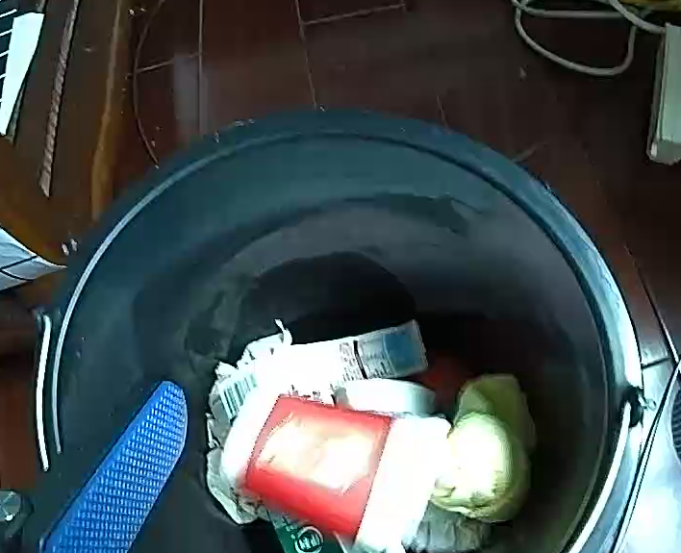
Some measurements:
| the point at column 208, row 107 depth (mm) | 583 |
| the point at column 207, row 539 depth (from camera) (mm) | 296 |
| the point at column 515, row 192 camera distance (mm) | 231 |
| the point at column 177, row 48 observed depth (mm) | 624 |
